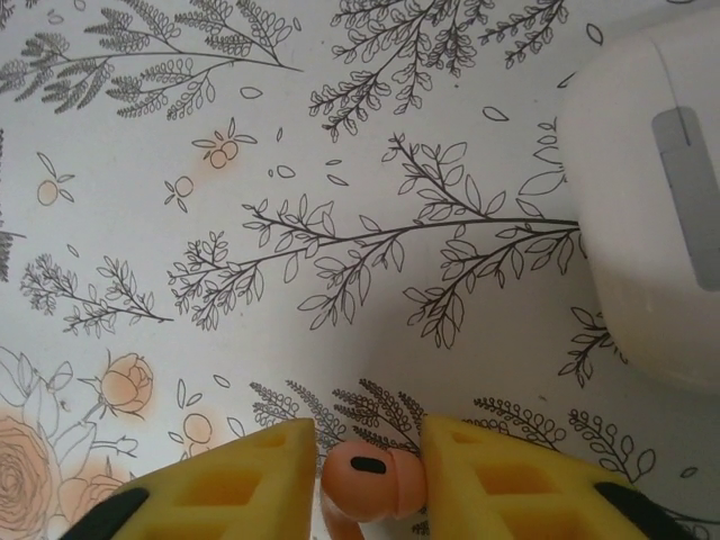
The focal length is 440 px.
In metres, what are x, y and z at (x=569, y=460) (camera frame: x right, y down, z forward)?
(0.033, 0.031, 0.071)

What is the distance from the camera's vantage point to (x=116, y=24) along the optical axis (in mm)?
128

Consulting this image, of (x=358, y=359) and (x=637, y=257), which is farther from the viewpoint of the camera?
(x=358, y=359)

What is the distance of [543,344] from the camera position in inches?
3.47

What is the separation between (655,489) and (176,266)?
0.119 metres

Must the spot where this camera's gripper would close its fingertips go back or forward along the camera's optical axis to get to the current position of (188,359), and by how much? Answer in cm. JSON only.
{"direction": "forward", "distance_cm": 2.3}

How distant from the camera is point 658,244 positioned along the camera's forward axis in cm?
6.5

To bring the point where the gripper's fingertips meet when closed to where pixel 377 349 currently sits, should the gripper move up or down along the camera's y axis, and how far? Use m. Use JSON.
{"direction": "up", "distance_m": 0.018}

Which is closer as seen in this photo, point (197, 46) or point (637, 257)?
point (637, 257)

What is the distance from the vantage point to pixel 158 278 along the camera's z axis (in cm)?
12.0

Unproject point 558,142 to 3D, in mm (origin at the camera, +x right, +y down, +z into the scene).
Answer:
(37, -24, 82)

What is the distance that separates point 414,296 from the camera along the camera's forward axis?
0.097m

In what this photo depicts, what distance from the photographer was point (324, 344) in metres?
0.104

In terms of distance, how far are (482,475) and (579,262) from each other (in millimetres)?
45

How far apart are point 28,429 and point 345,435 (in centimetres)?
10.6

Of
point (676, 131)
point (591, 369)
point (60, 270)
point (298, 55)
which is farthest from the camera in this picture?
point (60, 270)

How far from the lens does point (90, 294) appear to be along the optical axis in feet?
0.419

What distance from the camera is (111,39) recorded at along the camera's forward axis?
0.128 m

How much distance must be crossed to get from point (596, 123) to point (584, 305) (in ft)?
0.115

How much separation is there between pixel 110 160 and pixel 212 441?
8.5 cm

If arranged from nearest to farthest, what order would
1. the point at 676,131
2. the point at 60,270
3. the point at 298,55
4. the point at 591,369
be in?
1. the point at 676,131
2. the point at 591,369
3. the point at 298,55
4. the point at 60,270

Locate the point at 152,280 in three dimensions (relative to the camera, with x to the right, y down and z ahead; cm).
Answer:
(-5.8, 0.3, 12.1)

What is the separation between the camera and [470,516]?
5.7 centimetres

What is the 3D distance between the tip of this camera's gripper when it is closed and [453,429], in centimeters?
2.0

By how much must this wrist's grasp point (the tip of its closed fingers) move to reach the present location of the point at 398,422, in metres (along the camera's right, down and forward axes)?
(0.007, -0.002, 0.004)

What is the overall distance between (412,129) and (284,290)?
4.8 cm

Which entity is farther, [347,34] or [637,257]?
[347,34]
